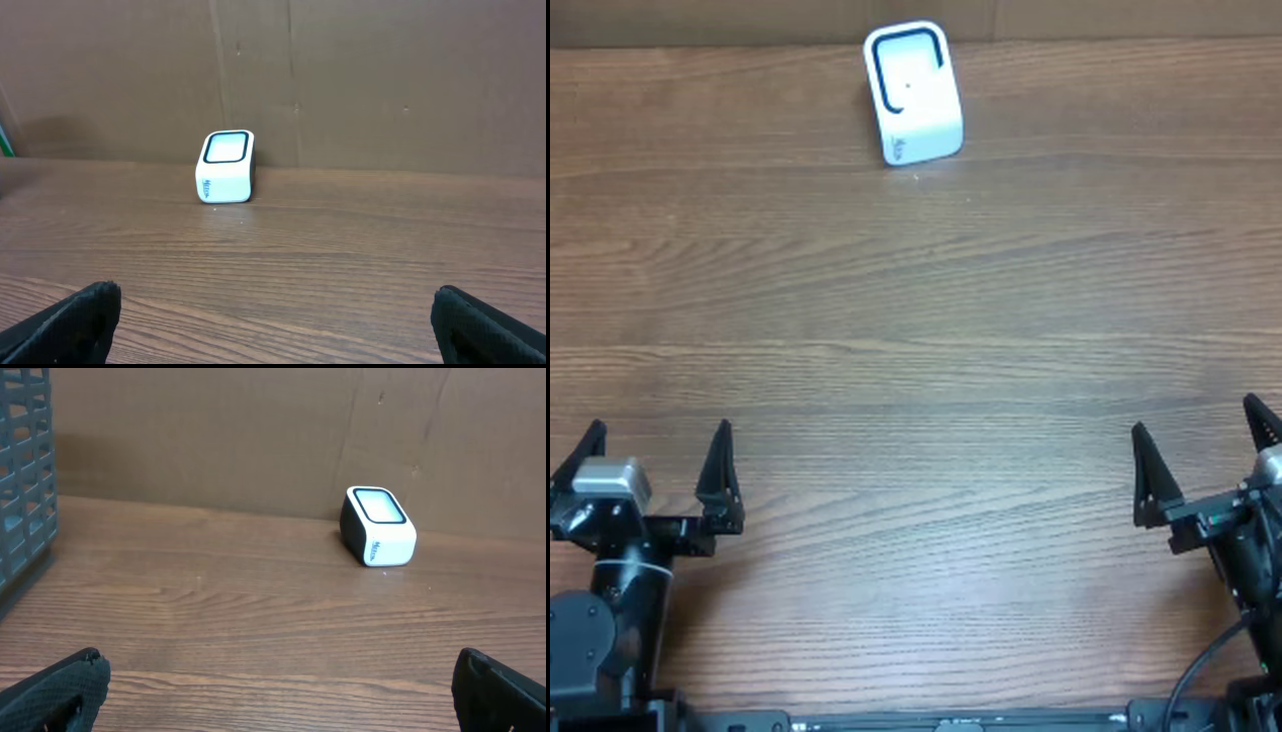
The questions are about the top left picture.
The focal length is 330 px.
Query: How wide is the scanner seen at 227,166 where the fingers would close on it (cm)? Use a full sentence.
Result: Measured across, the scanner seen at 227,166 comes to 9cm.
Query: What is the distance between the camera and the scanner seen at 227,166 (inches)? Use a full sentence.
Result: The z-distance from the camera to the scanner seen at 227,166 is 21in.
